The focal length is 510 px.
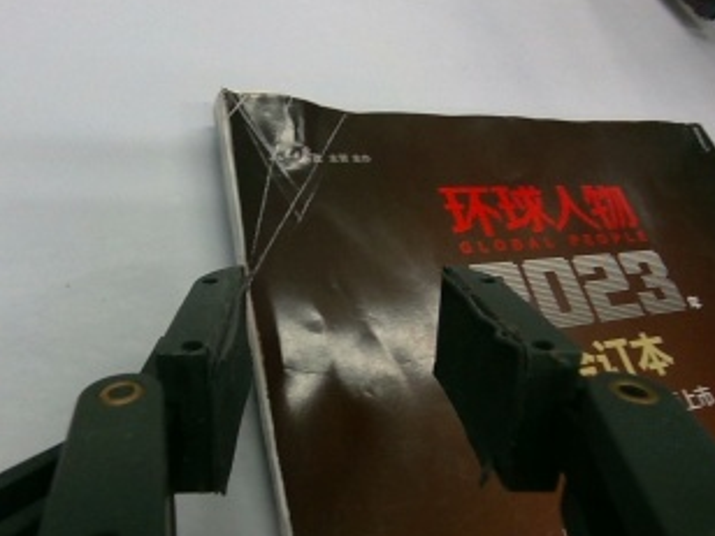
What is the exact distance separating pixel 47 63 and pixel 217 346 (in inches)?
4.82

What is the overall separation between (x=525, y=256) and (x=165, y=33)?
5.42 inches

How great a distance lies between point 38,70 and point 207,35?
0.056m

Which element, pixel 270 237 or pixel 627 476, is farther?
pixel 270 237

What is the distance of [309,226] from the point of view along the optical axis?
0.456 feet

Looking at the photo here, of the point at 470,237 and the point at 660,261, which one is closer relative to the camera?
the point at 470,237

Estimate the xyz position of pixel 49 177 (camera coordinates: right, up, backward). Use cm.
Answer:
(-8.1, 2.4, -12.4)

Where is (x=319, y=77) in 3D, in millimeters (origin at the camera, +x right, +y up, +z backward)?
(-14, 67, -177)

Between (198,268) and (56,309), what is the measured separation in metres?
0.035

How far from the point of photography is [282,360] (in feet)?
0.392

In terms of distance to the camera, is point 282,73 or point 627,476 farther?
point 282,73

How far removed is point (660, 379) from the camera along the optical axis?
158 millimetres

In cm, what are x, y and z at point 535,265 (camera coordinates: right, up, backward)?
(5.4, 0.1, -16.3)

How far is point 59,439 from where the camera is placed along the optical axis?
0.325 feet

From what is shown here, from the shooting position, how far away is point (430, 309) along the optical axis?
14.2cm

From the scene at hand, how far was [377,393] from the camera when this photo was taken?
0.125 meters

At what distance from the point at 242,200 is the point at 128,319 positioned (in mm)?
42

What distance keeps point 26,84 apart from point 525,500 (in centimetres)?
17.2

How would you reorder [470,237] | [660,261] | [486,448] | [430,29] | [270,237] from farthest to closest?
[430,29] → [660,261] → [470,237] → [270,237] → [486,448]

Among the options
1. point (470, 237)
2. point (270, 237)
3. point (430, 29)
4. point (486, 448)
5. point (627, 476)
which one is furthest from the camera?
point (430, 29)

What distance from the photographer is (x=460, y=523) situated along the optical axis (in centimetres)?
11.8

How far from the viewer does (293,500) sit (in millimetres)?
107

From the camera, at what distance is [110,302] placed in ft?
0.380
